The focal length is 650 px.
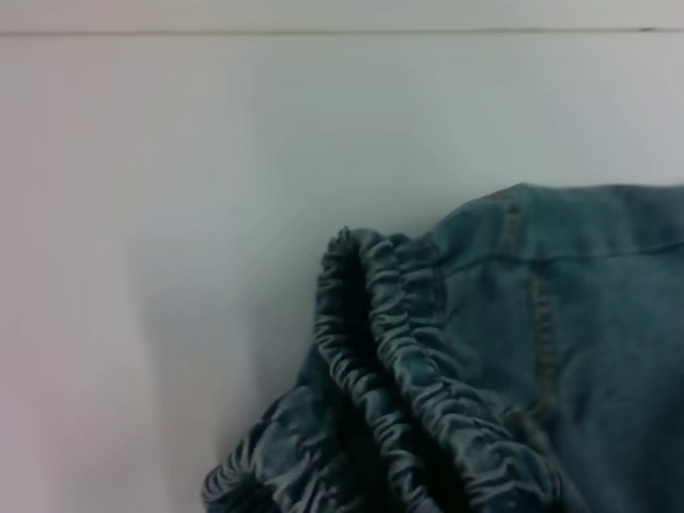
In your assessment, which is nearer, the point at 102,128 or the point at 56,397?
the point at 56,397

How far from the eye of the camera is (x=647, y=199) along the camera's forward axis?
0.350 meters

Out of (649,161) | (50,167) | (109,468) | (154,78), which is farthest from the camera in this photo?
(649,161)

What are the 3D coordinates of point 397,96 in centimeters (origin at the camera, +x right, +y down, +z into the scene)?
(3.5, -9.1, 36.2)

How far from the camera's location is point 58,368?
0.759 feet

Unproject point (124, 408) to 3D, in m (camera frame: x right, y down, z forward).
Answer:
(-0.073, 0.052, 0.229)

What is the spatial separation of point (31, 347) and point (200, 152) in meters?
0.115

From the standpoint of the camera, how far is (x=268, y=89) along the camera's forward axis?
13.29 inches

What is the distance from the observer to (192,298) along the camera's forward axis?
0.259m

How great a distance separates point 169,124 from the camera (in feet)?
1.005

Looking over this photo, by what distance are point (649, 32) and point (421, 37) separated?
194mm

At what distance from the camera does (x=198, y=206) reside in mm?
284

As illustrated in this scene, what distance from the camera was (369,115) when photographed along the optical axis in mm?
346

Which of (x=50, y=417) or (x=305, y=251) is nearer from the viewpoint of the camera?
(x=50, y=417)

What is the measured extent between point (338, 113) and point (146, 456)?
0.648 ft

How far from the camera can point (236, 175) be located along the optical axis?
0.982ft

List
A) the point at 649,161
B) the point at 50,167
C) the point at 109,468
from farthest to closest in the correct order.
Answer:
the point at 649,161
the point at 50,167
the point at 109,468

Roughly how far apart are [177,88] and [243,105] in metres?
0.032

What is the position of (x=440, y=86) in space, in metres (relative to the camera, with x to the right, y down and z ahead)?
(0.061, -0.100, 0.377)

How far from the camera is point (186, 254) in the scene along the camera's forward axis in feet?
0.881

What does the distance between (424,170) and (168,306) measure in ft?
0.496

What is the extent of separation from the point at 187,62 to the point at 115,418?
0.188 m

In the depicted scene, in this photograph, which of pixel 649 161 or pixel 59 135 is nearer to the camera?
pixel 59 135
